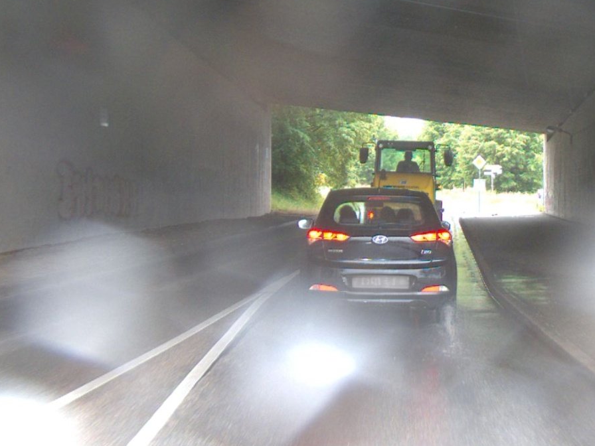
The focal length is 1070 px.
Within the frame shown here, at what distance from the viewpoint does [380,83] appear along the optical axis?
143ft

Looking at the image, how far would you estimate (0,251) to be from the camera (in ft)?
67.6

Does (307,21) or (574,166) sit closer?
(307,21)

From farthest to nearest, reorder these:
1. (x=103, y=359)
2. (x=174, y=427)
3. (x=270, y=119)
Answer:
(x=270, y=119) > (x=103, y=359) > (x=174, y=427)

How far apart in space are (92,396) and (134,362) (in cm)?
147

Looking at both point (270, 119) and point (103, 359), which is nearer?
point (103, 359)

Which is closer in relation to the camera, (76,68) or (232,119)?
(76,68)

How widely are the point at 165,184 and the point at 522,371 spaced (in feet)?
79.6

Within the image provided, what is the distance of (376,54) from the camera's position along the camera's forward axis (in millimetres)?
37104

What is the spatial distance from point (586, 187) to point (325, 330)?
3328 centimetres

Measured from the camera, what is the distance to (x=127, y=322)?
11.9m

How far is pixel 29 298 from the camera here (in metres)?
14.4

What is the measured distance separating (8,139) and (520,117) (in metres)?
35.7

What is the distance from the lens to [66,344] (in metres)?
10.4

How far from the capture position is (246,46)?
36571 mm

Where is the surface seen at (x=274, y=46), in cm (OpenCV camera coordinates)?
(-78, -572, 3631)

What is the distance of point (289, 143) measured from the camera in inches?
2328

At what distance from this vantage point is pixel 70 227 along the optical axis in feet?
79.4

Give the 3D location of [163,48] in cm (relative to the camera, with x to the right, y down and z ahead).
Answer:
(-393, -488, 3175)

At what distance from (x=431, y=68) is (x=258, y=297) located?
85.9ft

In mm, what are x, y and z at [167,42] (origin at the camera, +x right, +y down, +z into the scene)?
(-3873, -5134, 32274)

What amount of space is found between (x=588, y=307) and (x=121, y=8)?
1846cm

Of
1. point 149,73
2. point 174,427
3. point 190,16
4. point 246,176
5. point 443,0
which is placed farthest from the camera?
point 246,176
